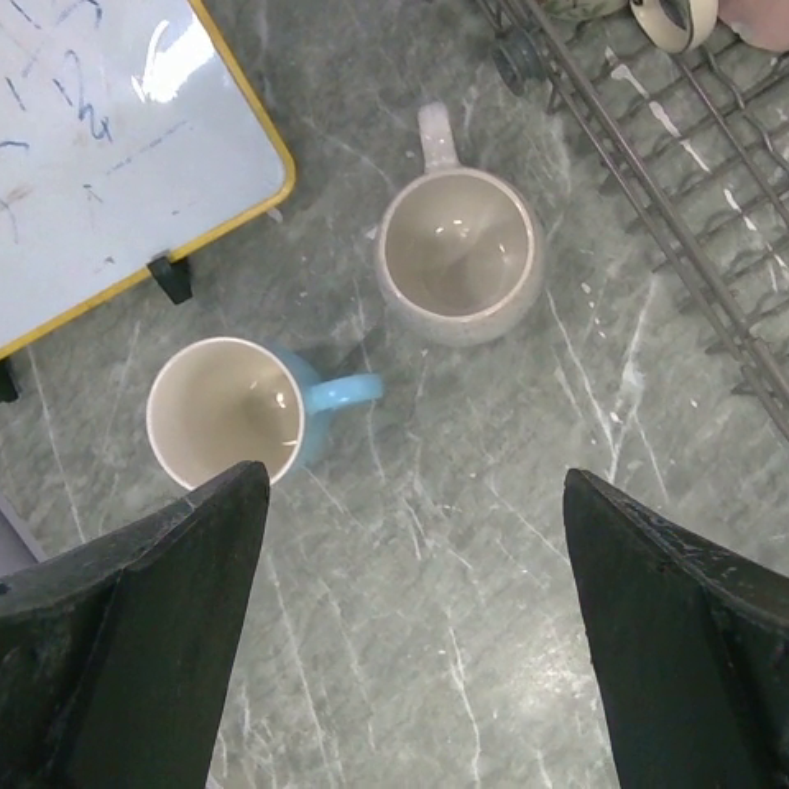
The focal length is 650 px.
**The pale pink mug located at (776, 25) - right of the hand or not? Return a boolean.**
true

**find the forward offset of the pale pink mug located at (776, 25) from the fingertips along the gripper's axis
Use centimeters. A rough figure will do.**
Approx. 30cm.

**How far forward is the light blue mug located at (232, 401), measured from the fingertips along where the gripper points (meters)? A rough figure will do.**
0.19m forward.

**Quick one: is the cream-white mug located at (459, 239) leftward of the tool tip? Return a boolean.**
false

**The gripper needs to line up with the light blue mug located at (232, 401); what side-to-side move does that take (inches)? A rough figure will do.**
Looks like 5in left.

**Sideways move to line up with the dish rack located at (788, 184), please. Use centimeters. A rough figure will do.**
For the dish rack located at (788, 184): 22cm right.

